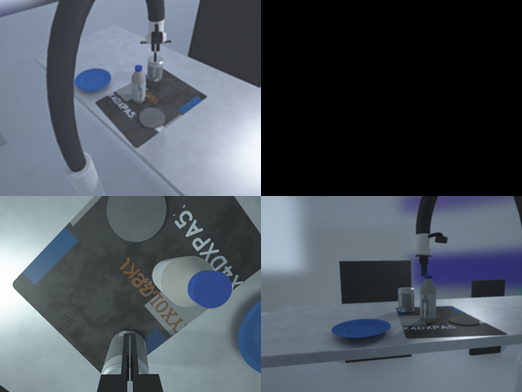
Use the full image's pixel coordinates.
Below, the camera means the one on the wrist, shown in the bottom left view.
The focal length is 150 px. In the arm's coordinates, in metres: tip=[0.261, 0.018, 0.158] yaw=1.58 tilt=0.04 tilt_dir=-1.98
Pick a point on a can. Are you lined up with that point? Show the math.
Can: pixel (116, 356)
Going straight down, the gripper lands at: (132, 300)
Gap right in the image ≈ -0.023 m
Gap up in the image ≈ -0.064 m
Image right, in the arm's axes = (cos(yaw), sin(yaw)) = (cos(1.58), sin(1.58)) = (-0.009, 1.000)
Image up, in the arm's axes = (-sin(yaw), cos(yaw)) = (-1.000, -0.009)
Move = gap right * image right + gap up * image up = -0.023 * (-0.009, 1.000) + (-0.064) * (-1.000, -0.009) = (0.064, -0.022) m
Target = tip + move = (0.261, 0.018) + (0.064, -0.022) = (0.325, -0.004) m
Distance to move = sqrt(0.064^2 + (-0.022)^2) = 0.068 m
Lined up (within 0.02 m)? 0.068 >= 0.02, so no
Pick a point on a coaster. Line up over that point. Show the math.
Coaster: pixel (136, 216)
Going straight down, the gripper lands at: (132, 300)
Gap right in the image ≈ 0.005 m
Gap up in the image ≈ 0.153 m
Image right, in the arm's axes = (cos(yaw), sin(yaw)) = (cos(1.58), sin(1.58)) = (-0.009, 1.000)
Image up, in the arm's axes = (-sin(yaw), cos(yaw)) = (-1.000, -0.009)
Move = gap right * image right + gap up * image up = 0.005 * (-0.009, 1.000) + 0.153 * (-1.000, -0.009) = (-0.153, 0.004) m
Target = tip + move = (0.261, 0.018) + (-0.153, 0.004) = (0.108, 0.022) m
Distance to move = sqrt((-0.153)^2 + 0.004^2) = 0.153 m
Lined up before moving (within 0.02 m)? 0.153 >= 0.02, so no
